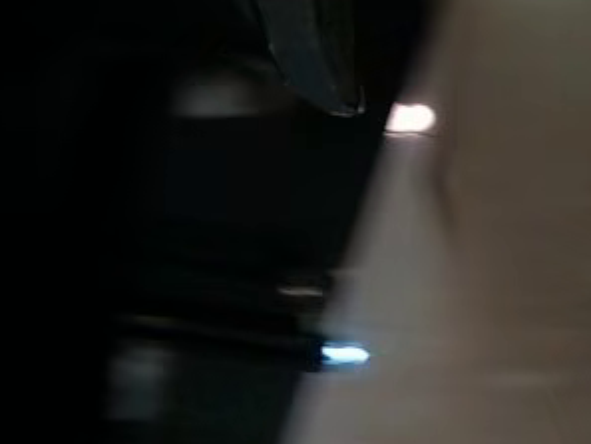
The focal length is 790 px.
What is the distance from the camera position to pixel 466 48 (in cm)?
26.5

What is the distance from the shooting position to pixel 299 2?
0.075 metres

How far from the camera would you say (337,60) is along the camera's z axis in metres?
0.088

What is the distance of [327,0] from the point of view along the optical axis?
0.077 metres
